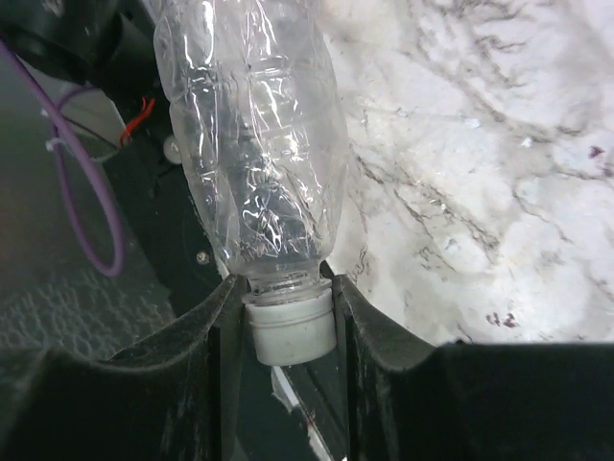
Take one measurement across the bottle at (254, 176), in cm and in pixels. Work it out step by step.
Actual span ≈ 6.5 cm
Endpoints: (191, 192), (348, 153)
Span in the image = √((348 − 191)² + (192 − 153)²) = 162 px
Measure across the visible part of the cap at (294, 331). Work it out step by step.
Actual span ≈ 2.1 cm
Endpoints: (289, 302), (300, 362)
Span in the image = √((300 − 289)² + (362 − 302)²) = 61 px
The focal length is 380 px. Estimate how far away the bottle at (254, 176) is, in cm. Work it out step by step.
Distance from the camera = focal length × actual span / span in the image = 380 × 6.5 / 162 = 15.2 cm
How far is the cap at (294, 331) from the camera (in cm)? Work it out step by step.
Distance from the camera = focal length × actual span / span in the image = 380 × 2.1 / 61 = 13.1 cm
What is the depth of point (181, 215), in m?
0.335
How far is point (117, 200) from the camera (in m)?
0.351
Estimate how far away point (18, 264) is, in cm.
37.4
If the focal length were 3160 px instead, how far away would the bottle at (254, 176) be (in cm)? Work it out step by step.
Distance from the camera = focal length × actual span / span in the image = 3160 × 6.5 / 162 = 126.8 cm
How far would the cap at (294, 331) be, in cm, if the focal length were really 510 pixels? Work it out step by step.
Distance from the camera = focal length × actual span / span in the image = 510 × 2.1 / 61 = 17.6 cm
